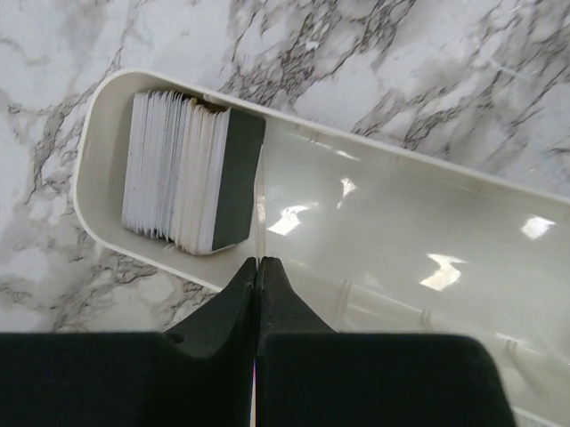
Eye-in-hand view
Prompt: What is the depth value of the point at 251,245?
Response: 27.9 centimetres

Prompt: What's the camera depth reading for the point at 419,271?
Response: 25.7 centimetres

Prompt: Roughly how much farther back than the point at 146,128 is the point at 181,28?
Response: 5.0 centimetres

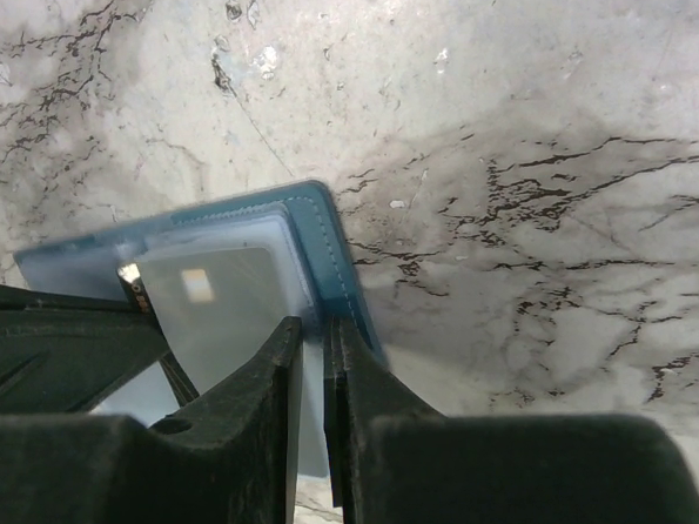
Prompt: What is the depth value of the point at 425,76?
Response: 11.1 centimetres

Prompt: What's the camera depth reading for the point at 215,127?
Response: 14.3 centimetres

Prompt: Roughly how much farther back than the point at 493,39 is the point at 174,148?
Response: 5.2 centimetres

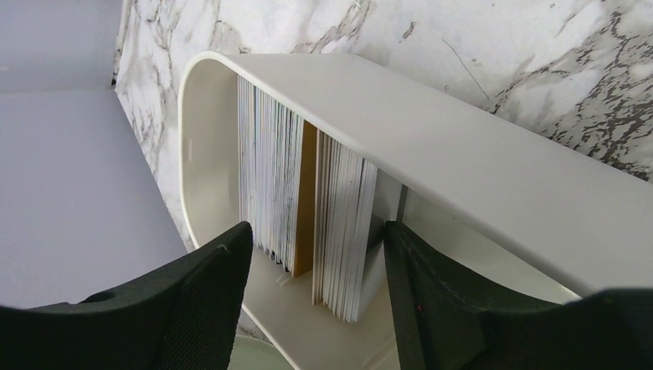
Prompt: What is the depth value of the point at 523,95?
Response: 13.2 centimetres

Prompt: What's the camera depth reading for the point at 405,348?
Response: 11.0 centimetres

